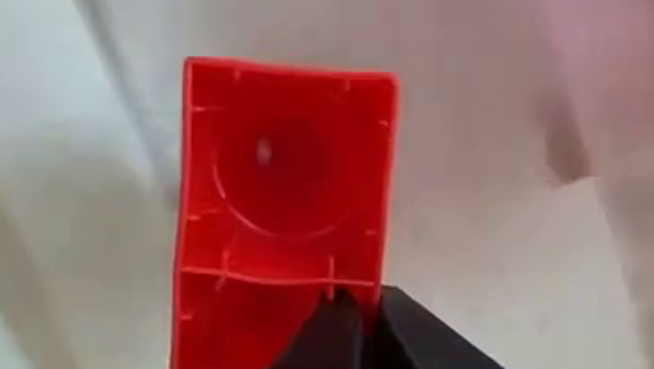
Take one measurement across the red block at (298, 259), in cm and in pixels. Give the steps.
Actual size ≈ 3.2 cm
Edges: (177, 253), (380, 264)
Size in pixels = √((380 - 177)² + (264 - 253)²) = 203 px
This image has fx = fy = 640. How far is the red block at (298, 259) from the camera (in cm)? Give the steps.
Depth = focal length · actual size / size in pixels = 640 · 3.2 / 203 = 10.1 cm
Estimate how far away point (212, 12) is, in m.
0.128
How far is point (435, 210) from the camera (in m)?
0.140
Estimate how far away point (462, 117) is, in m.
0.137
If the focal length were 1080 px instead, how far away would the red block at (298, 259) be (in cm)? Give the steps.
Depth = focal length · actual size / size in pixels = 1080 · 3.2 / 203 = 17.0 cm
